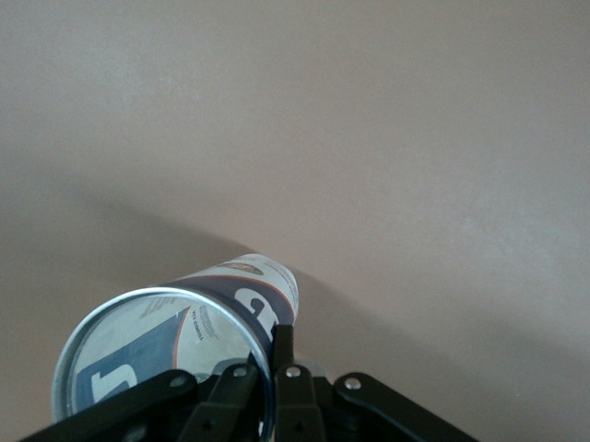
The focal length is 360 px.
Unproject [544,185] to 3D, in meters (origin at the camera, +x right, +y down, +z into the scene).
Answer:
(0.240, -0.038, 0.344)

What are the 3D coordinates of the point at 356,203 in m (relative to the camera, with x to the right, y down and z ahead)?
(0.058, -0.022, 0.353)

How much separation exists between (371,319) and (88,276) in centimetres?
29.6

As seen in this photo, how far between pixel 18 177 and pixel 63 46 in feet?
0.46

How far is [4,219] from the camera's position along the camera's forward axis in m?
0.37

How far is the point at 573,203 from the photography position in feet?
1.13

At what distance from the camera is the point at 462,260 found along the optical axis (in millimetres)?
353

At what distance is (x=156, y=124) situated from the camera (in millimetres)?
357

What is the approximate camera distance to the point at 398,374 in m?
0.36

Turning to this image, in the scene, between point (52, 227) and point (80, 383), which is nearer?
point (80, 383)

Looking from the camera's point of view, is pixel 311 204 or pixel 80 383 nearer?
pixel 80 383

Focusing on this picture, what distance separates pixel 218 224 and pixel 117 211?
0.345ft

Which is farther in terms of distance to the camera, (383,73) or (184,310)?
(383,73)

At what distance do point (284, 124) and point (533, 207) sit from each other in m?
0.26

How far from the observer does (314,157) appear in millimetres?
352

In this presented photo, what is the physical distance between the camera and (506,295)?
35.3 centimetres

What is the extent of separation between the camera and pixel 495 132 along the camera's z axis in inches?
13.51

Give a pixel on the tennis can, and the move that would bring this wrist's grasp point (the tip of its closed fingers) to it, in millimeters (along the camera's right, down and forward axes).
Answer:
(175, 344), offset (-56, 3, 29)
